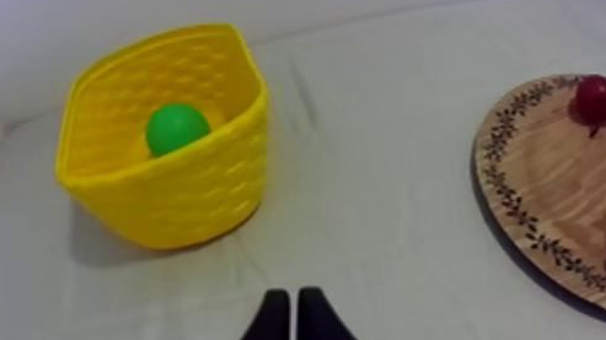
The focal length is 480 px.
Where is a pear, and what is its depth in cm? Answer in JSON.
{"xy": [176, 128], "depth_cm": 46.2}
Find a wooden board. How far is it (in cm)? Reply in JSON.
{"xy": [543, 168], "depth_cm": 41.1}
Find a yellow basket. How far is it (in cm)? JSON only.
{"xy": [182, 193], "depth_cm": 37.2}
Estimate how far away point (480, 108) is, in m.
0.486
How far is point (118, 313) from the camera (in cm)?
40.7
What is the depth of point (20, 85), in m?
0.633
